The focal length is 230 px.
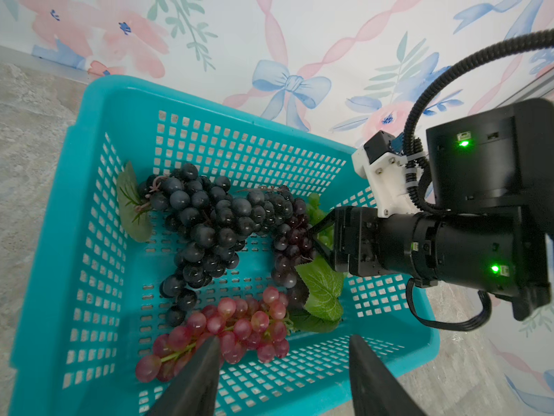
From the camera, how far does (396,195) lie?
0.197 metres

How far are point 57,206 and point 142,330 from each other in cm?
13.1

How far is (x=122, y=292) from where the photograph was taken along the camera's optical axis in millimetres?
214

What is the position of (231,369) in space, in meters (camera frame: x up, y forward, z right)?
(-0.135, 0.207, -0.040)

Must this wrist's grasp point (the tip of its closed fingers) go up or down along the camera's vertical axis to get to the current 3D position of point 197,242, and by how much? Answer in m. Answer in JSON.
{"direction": "up", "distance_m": 0.023}

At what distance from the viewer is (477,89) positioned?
478mm

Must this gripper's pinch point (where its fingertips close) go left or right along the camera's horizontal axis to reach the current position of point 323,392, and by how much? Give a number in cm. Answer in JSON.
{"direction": "right", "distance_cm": 3.1}

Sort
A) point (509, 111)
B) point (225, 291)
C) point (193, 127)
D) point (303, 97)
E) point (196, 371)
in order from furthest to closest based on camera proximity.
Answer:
point (303, 97), point (225, 291), point (193, 127), point (509, 111), point (196, 371)

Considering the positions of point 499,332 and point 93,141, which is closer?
point 93,141

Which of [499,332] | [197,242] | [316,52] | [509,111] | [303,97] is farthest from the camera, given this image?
[499,332]

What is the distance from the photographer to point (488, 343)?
48.1 cm

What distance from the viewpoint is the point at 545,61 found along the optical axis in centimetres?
44.6

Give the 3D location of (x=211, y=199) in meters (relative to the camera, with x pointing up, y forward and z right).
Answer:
(0.008, 0.254, -0.070)

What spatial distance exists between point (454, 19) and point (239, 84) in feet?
1.128

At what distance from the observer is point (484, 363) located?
1.465 feet

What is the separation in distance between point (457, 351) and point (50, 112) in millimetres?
705

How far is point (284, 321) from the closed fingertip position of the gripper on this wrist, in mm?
177

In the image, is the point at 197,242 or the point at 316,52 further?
the point at 316,52

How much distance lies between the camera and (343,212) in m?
0.230

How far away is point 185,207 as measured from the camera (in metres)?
0.235

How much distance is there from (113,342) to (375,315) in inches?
11.46

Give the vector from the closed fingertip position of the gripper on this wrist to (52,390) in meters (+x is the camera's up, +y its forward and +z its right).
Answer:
(-0.029, 0.019, -0.111)

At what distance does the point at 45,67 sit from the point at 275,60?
0.287m

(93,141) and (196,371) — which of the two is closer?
(196,371)

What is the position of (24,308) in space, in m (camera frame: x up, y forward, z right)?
(-0.047, 0.121, -0.127)

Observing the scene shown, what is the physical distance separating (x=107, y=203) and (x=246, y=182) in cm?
16.5

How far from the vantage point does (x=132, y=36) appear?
0.303 m
